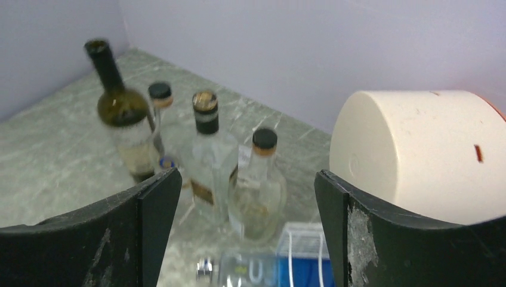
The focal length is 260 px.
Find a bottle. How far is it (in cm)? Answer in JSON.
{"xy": [122, 106], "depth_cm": 37.5}
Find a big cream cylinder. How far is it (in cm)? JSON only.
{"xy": [419, 142], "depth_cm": 31.9}
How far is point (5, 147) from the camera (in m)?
0.56
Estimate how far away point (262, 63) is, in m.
0.62
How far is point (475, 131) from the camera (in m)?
0.33
